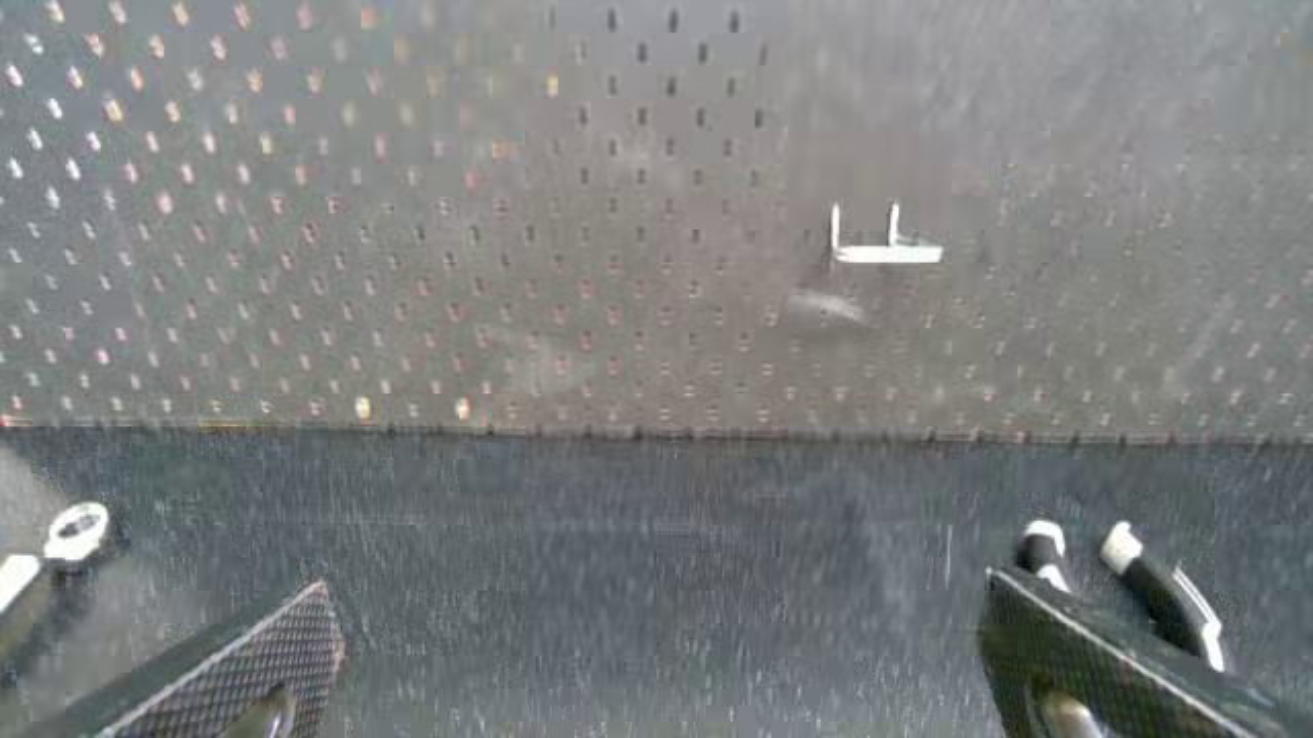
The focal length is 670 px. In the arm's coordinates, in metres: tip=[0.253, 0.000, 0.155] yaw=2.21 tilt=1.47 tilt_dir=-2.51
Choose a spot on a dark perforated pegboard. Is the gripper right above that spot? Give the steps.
Dark perforated pegboard: pixel (413, 214)
Spot straight below the gripper: below the picture
Offset right in the picture: about -0.121 m
Offset up in the picture: about 0.228 m
Picture right, in the arm's axes = (cos(yaw), sin(yaw)) = (cos(2.21), sin(2.21)) = (-0.597, 0.803)
Picture up, in the arm's axes = (-sin(yaw), cos(yaw)) = (-0.803, -0.597)
Move = offset right * picture right + offset up * picture up = -0.121 * (-0.597, 0.803) + 0.228 * (-0.803, -0.597) = (-0.111, -0.233) m
Goal = tip + move = (0.253, 0.000) + (-0.111, -0.233) = (0.142, -0.233) m
Distance to move = sqrt((-0.111)^2 + (-0.233)^2) = 0.258 m
Lined up (within 0.02 m)? 0.258 >= 0.02, so no
